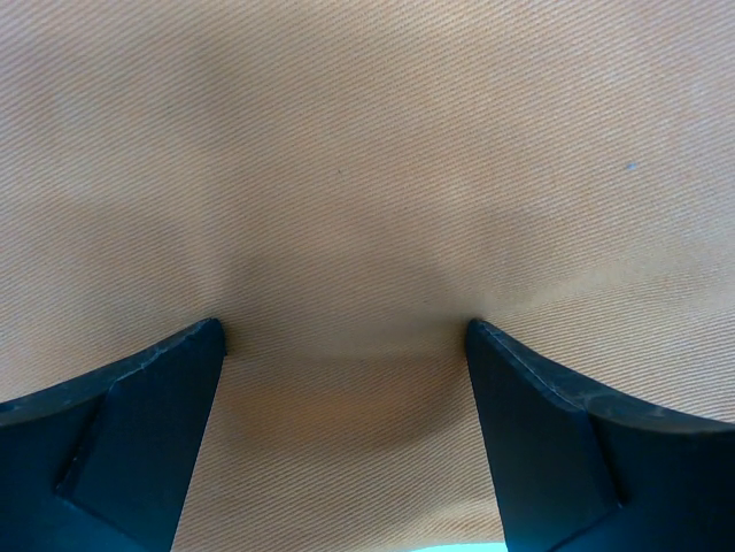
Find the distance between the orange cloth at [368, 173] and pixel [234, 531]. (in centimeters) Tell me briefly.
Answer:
The Euclidean distance from the orange cloth at [368, 173] to pixel [234, 531] measures 13.2 centimeters.
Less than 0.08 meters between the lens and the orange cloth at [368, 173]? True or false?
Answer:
false
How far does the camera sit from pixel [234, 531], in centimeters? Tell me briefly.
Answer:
The camera sees pixel [234, 531] at a depth of 15.8 centimeters.
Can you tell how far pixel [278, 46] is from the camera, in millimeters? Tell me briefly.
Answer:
In this image, the depth of pixel [278, 46] is roughly 129 millimeters.
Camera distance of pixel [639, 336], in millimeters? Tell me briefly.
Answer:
Pixel [639, 336] sits 150 millimeters from the camera.
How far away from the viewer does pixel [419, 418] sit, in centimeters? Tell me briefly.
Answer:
Pixel [419, 418] has a depth from the camera of 15.4 centimeters.
